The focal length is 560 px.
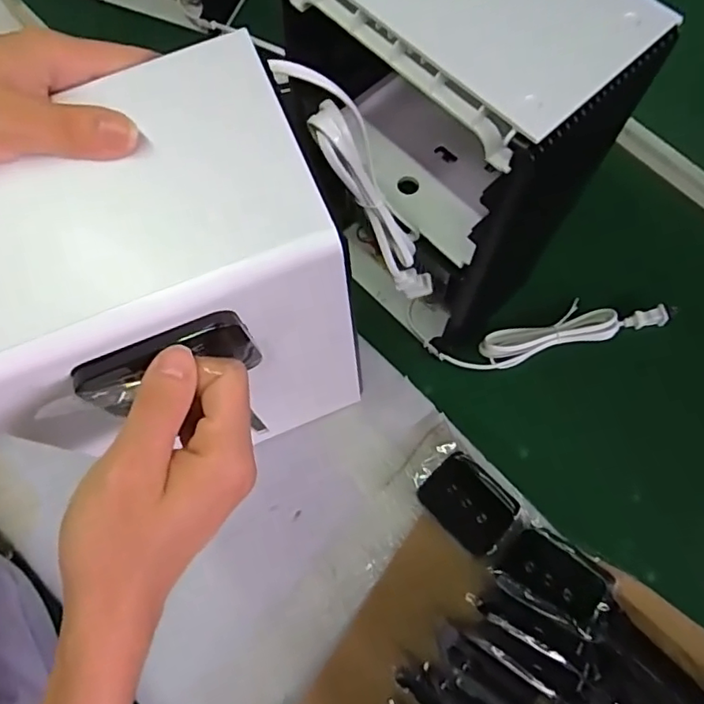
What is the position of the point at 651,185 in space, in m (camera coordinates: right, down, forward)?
(0.359, -0.199, 0.674)

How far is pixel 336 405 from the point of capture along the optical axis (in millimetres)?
576

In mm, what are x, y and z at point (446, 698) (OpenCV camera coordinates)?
(75, 275, 447)

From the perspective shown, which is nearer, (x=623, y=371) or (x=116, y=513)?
(x=116, y=513)

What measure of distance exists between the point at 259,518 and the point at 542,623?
0.271 metres

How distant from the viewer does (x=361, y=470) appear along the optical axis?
0.561 metres

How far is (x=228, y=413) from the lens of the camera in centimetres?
25.6

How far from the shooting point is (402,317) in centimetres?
63.1

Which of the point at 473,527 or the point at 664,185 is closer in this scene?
the point at 473,527

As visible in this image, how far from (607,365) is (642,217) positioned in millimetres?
187

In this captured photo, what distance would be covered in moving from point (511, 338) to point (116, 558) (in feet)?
1.551

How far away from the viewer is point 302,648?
521mm

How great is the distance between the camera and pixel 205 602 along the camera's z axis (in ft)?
1.758

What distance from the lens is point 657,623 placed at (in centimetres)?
48.8

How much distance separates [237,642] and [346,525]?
0.477 ft

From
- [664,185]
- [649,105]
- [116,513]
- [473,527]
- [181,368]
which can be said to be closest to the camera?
[116,513]

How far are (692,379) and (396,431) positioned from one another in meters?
0.384

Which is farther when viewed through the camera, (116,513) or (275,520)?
(275,520)

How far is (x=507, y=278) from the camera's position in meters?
0.562

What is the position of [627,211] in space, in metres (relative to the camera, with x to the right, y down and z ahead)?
(0.341, -0.174, 0.696)

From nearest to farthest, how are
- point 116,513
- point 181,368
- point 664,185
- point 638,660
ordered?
point 116,513, point 181,368, point 638,660, point 664,185

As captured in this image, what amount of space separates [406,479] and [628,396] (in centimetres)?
32.5

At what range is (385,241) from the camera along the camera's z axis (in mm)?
444
